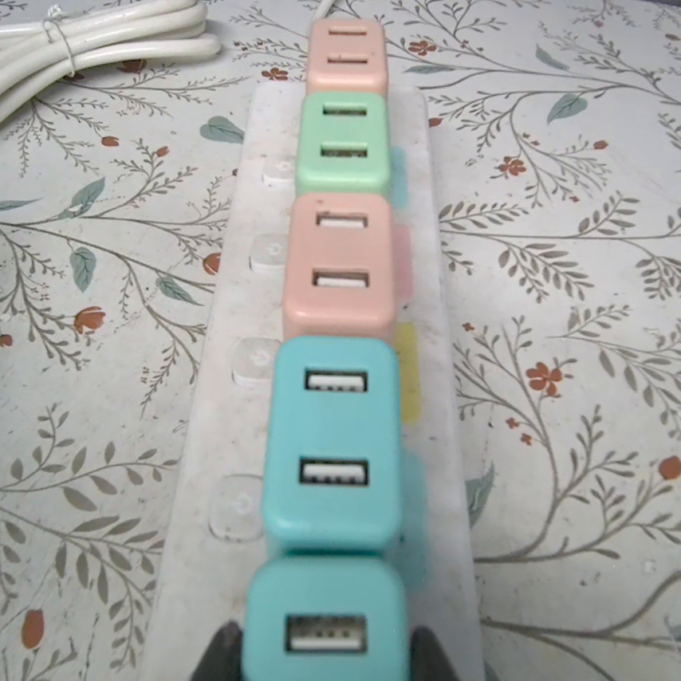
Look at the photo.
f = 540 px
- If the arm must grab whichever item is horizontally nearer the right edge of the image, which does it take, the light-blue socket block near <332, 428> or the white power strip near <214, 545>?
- The light-blue socket block.
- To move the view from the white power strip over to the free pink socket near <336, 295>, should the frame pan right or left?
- Right.
